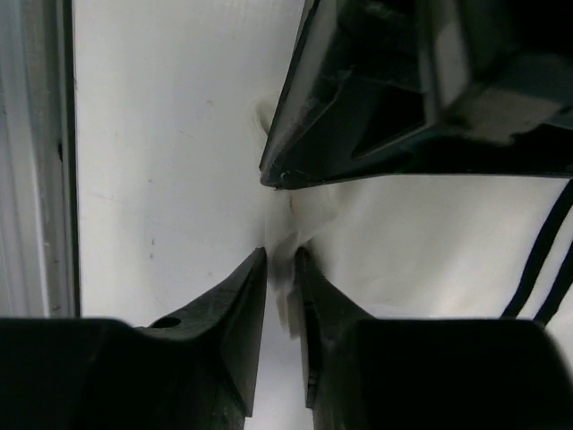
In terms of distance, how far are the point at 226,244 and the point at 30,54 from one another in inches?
3.90

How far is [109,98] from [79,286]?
0.10 metres

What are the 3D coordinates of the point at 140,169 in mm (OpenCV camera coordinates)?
(-62, -17, 141)

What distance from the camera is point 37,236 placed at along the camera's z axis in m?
0.16

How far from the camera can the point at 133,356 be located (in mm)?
36

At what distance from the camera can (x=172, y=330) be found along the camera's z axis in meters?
0.07

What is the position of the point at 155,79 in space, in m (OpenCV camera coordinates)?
(-0.049, -0.048, 0.125)

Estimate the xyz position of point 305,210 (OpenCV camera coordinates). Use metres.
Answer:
(0.005, -0.001, 0.140)

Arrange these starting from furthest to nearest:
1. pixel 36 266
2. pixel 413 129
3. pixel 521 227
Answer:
pixel 36 266
pixel 521 227
pixel 413 129

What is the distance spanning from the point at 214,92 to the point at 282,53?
0.091 ft

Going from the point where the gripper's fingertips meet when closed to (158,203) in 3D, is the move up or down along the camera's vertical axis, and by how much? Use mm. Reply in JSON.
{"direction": "up", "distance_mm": 22}

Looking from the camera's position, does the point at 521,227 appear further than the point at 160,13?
Yes

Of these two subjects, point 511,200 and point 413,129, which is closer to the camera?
point 413,129

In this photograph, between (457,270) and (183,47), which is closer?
(183,47)

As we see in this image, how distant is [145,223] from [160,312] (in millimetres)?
50

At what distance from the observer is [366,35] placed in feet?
0.15

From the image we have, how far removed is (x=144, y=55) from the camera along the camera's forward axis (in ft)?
0.40

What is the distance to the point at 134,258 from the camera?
0.16m

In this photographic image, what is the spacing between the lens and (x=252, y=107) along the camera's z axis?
12.6 centimetres

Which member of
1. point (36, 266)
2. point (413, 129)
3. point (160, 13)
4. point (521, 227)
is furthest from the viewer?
point (36, 266)

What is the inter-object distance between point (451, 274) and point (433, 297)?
14 mm

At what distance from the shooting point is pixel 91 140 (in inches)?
5.38

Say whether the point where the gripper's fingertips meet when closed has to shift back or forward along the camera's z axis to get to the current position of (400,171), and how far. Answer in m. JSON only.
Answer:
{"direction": "back", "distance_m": 0.048}

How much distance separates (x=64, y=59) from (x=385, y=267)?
0.482 feet

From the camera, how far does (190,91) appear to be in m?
0.13

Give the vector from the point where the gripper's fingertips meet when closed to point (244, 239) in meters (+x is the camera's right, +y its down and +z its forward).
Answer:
(-0.016, -0.007, 0.002)

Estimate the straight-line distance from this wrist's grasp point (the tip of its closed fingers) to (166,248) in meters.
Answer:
0.05
